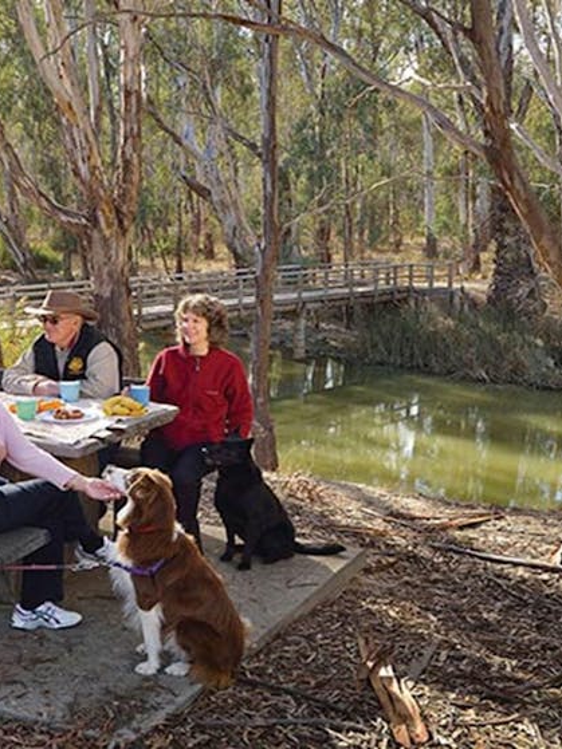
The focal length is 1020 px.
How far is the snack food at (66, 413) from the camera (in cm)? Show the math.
Edge pixels: (52, 413), (84, 413)
True size ≈ 13.5 cm
Apparent size = 84 - 52 = 32 px
Depth = focal length × true size / apparent size = 1020 × 13.5 / 32 = 430.3 cm
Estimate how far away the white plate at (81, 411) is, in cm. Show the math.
Edge pixels: (37, 416), (105, 416)
True size ≈ 28.7 cm
Apparent size = 105 - 37 = 68 px
Depth = focal length × true size / apparent size = 1020 × 28.7 / 68 = 430.5 cm
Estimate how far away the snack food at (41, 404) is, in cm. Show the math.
Edge pixels: (3, 402), (61, 402)
True size ≈ 25.2 cm
Apparent size = 61 - 3 = 58 px
Depth = focal length × true size / apparent size = 1020 × 25.2 / 58 = 443.2 cm
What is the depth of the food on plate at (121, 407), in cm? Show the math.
Edge pixels: (102, 408), (145, 408)
True size ≈ 18.0 cm
Apparent size = 145 - 102 = 43 px
Depth = focal length × true size / apparent size = 1020 × 18.0 / 43 = 427.0 cm
